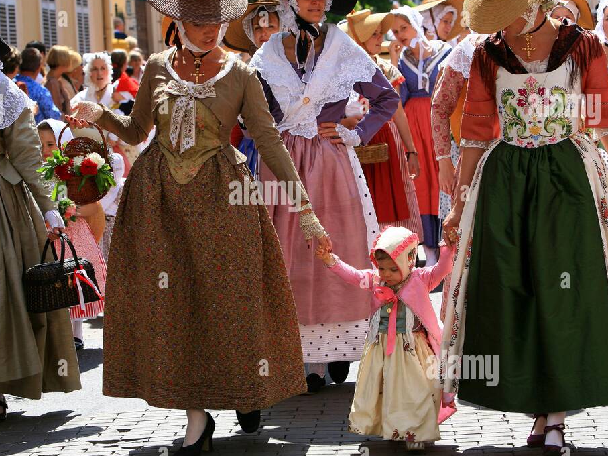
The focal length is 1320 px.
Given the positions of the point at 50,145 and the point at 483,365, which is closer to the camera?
the point at 483,365

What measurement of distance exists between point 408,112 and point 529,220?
6.23 metres

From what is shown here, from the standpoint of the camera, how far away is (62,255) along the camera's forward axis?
6627mm

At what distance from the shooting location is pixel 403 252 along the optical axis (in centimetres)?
607

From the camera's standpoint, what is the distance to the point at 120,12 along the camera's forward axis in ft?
89.0

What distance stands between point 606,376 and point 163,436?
2112 mm

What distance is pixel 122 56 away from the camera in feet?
45.6

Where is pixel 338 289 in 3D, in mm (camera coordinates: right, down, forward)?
(186, 328, 7087)

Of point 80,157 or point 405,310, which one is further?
point 80,157

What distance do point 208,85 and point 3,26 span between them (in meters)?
13.5

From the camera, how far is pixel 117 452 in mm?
6054

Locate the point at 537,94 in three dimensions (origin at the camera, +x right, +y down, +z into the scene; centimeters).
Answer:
(99, -56, 565)

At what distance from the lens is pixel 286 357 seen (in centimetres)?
606

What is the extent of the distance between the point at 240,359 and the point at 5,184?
176 centimetres

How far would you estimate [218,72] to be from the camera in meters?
5.96

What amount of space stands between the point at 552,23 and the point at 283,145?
130 cm

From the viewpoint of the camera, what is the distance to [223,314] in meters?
5.84

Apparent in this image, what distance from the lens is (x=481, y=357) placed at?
5.71m

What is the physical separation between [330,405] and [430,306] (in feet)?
3.31

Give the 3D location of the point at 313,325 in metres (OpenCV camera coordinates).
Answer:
(0.05, 0.52, 7.08)
